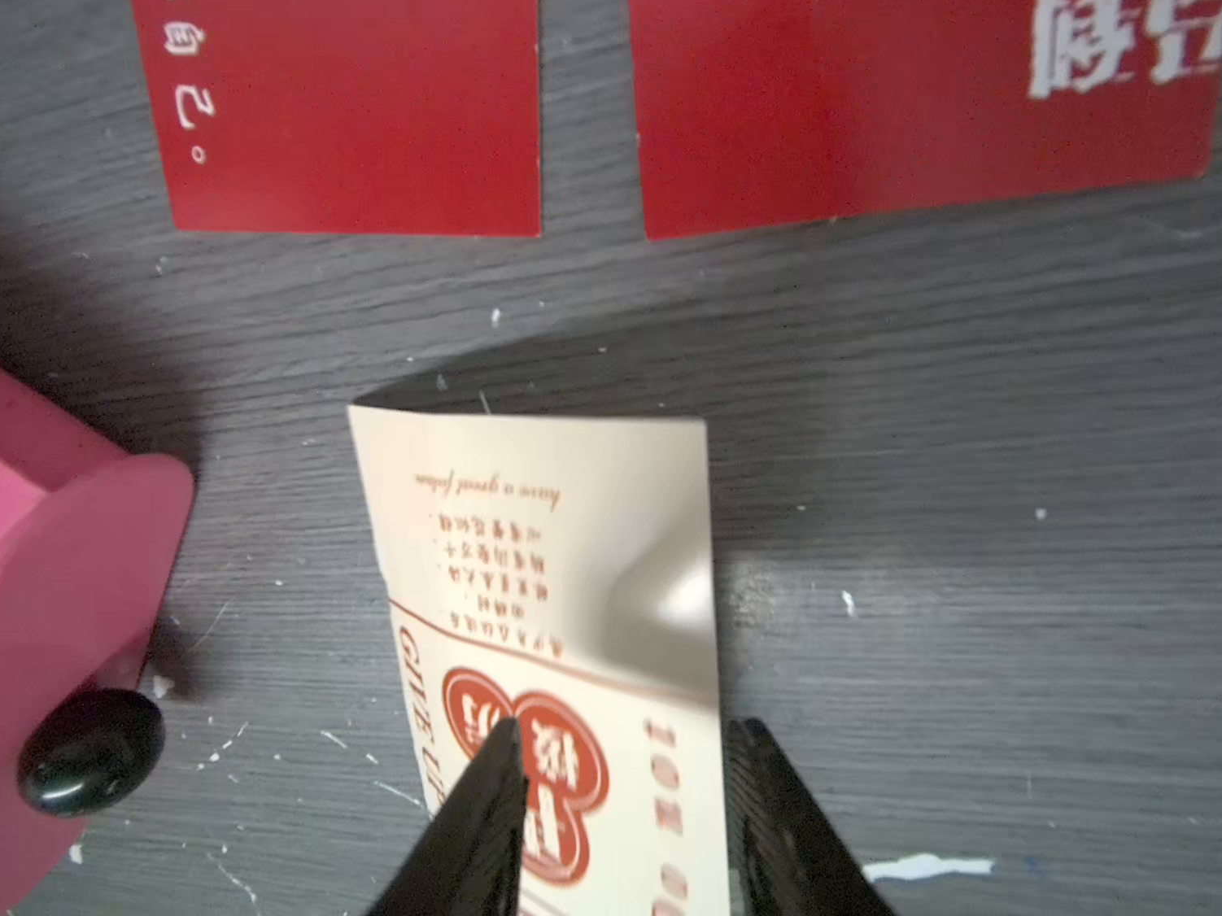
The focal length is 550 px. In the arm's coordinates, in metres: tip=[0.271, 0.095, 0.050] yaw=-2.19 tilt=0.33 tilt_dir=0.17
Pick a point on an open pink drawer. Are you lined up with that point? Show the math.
Open pink drawer: pixel (15, 573)
Going straight down, the gripper lands at: (685, 619)
Error right in the picture ≈ -0.143 m
Error up in the picture ≈ 0.013 m
Picture right, in the arm's axes = (cos(yaw), sin(yaw)) = (cos(-2.19), sin(-2.19)) = (-0.580, -0.814)
Picture up, in the arm's axes = (-sin(yaw), cos(yaw)) = (0.814, -0.580)
Move = error right * picture right + error up * picture up = -0.143 * (-0.580, -0.814) + 0.013 * (0.814, -0.580) = (0.094, 0.109) m
Target = tip + move = (0.271, 0.095) + (0.094, 0.109) = (0.365, 0.204) m
Length of the move = sqrt(0.094^2 + 0.109^2) = 0.144 m
Lined up (within 0.02 m)? 0.144 >= 0.02, so no
